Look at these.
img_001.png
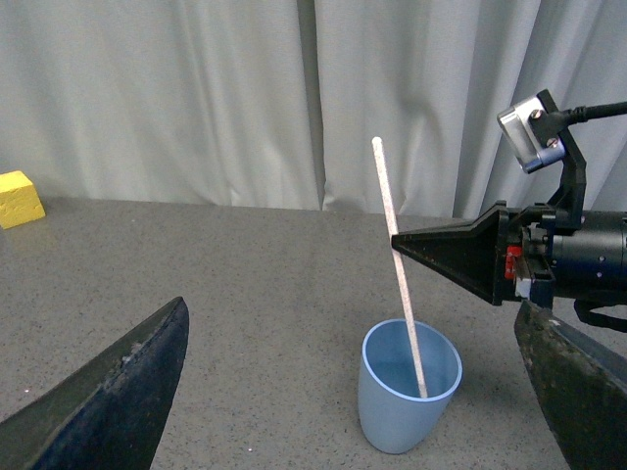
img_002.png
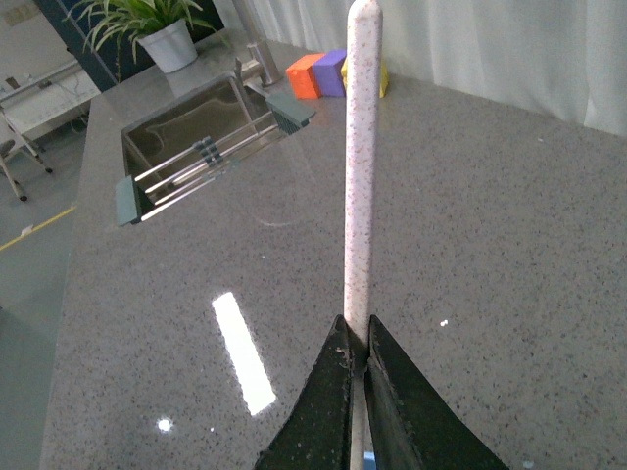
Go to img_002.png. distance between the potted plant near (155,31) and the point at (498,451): 150.2 centimeters
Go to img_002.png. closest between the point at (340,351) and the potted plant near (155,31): the point at (340,351)
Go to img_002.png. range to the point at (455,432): 6.3 centimeters
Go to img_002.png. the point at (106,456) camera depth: 33.3 centimeters
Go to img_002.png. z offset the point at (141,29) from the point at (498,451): 102.5 centimeters
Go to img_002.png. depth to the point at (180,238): 55.8 centimeters
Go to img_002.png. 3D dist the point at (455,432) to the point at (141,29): 151.4 centimeters
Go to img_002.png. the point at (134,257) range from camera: 56.5 centimeters
